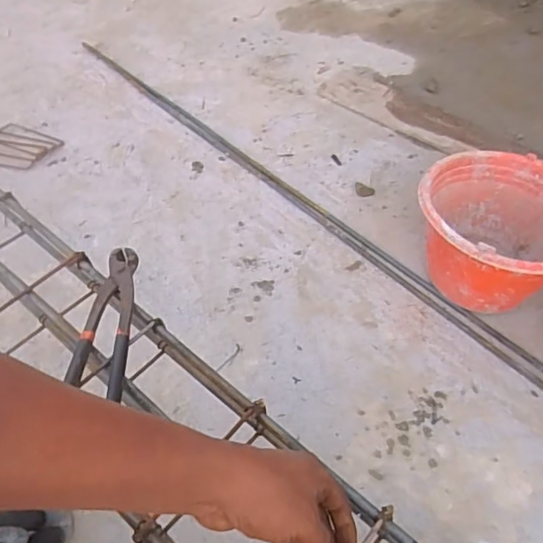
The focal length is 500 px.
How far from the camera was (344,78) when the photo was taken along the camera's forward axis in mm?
1233

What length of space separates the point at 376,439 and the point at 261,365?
0.197 metres

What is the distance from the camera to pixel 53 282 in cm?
88.3

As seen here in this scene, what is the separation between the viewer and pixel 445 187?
2.596ft

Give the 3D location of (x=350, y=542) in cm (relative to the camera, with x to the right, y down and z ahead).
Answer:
(6.0, 20.6, 38.5)

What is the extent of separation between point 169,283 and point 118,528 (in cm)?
37.7

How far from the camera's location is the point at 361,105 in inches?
45.53

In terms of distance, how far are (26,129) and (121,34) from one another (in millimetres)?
566

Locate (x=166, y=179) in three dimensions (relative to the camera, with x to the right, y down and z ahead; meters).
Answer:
(-0.214, -0.190, 1.049)

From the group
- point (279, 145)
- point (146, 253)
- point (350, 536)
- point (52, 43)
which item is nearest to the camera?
point (350, 536)

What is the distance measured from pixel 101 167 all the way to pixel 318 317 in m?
0.611

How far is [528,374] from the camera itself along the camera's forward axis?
71.9 centimetres

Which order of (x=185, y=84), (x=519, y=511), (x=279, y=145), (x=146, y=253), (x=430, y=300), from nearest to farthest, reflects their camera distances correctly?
(x=519, y=511), (x=430, y=300), (x=146, y=253), (x=279, y=145), (x=185, y=84)

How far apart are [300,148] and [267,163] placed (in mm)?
84

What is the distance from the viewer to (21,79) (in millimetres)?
1388

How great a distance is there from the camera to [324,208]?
0.949 meters

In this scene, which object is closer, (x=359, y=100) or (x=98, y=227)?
(x=98, y=227)

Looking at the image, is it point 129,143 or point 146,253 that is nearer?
point 146,253

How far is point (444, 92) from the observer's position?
1.224 m

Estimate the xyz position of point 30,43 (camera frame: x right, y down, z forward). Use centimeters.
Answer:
(-71.6, -68.0, 154.0)

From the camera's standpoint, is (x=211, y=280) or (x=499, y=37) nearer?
(x=211, y=280)

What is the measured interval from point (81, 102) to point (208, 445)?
1.177 meters

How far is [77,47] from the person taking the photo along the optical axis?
4.924ft
